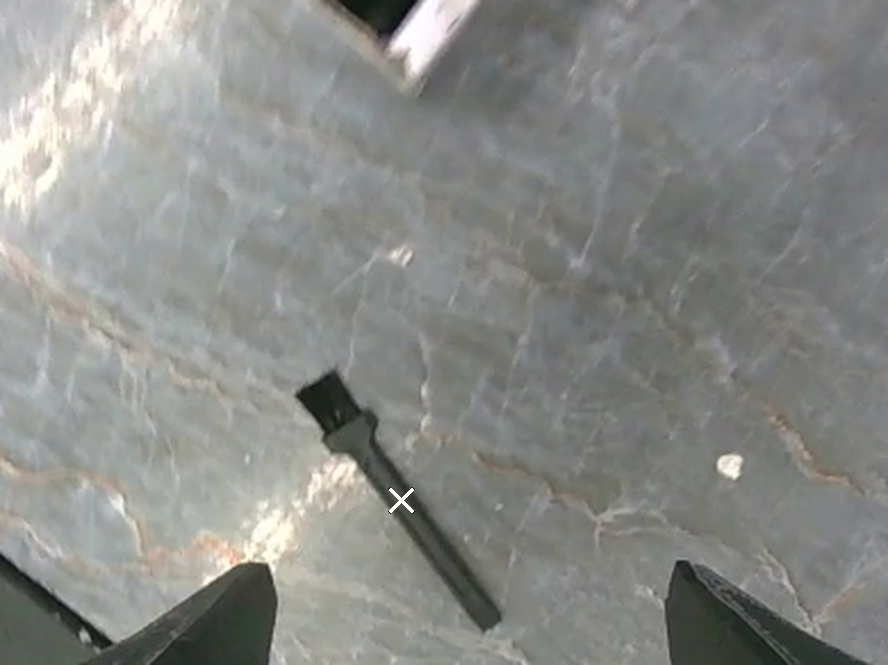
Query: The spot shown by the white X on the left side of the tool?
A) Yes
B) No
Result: A
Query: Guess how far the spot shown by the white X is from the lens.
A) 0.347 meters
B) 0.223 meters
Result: B
